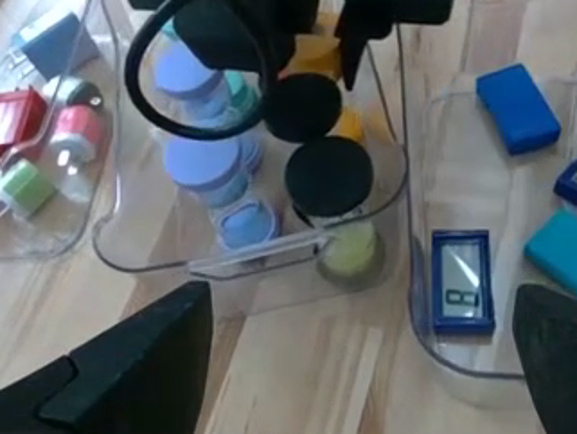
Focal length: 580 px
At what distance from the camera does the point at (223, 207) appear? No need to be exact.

I'd say 35 cm.

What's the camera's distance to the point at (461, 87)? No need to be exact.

About 44 cm from the camera.

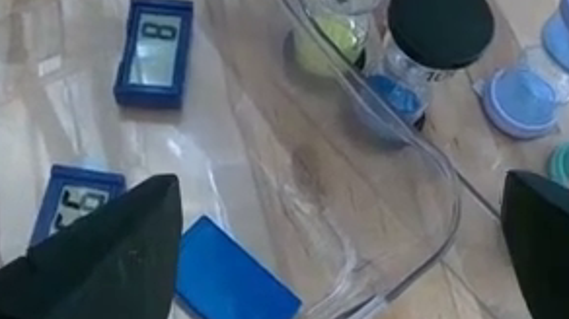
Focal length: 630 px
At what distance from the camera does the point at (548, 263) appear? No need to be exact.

I'd say 9 cm.

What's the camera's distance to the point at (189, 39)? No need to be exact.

About 34 cm from the camera.

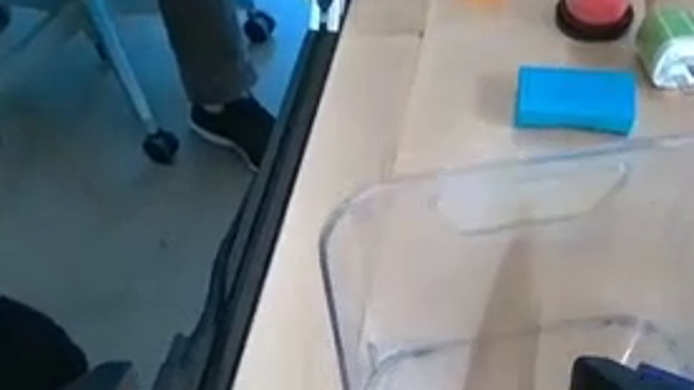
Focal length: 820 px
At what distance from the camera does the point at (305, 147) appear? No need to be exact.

I'd say 47 cm.

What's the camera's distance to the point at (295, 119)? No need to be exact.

About 48 cm from the camera.

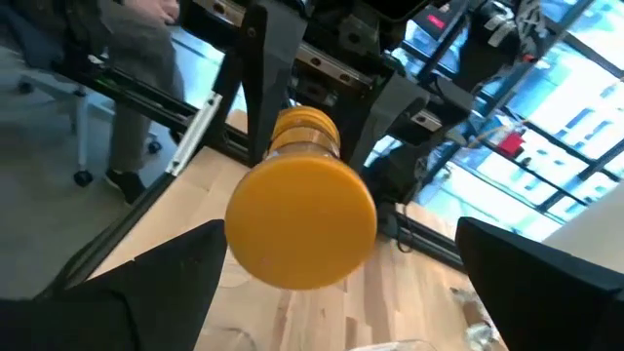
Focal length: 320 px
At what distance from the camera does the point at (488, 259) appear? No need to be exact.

I'd say 9 cm.

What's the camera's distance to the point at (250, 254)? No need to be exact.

About 9 cm from the camera.

